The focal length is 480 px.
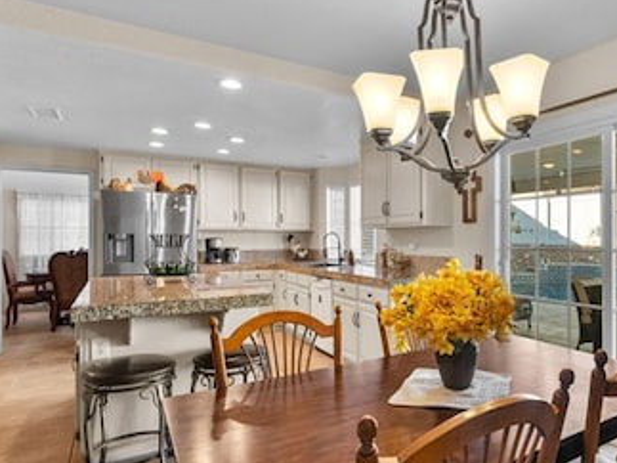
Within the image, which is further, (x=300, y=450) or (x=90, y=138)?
(x=90, y=138)

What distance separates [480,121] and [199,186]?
17.7ft

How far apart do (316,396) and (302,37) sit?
6.52 feet

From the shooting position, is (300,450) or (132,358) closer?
(300,450)

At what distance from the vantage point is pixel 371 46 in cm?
276

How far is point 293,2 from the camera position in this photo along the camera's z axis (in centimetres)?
235

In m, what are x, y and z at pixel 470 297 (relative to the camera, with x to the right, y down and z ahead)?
(0.49, 0.20, 1.35)

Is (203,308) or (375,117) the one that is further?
(203,308)

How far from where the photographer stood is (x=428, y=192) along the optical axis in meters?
3.71

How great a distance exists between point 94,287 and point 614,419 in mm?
3197

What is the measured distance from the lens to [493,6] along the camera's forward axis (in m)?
2.14

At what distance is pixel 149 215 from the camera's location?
19.9ft

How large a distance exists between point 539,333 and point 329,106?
7.36ft

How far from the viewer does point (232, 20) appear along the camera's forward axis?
2.63 metres

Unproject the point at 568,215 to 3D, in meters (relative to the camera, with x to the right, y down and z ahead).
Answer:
(1.64, -0.10, 2.72)

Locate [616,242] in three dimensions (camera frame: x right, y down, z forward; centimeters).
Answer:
(176, 6, 241)

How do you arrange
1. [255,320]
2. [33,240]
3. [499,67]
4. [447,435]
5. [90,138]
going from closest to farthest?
[447,435] < [499,67] < [255,320] < [90,138] < [33,240]

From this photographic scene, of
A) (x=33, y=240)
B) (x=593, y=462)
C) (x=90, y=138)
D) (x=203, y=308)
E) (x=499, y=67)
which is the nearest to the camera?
(x=593, y=462)

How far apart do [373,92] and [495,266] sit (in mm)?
2082

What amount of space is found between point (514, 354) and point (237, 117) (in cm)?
315

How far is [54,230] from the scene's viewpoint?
10.0m

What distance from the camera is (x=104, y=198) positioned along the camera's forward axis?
6.00m

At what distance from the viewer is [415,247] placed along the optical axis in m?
4.13
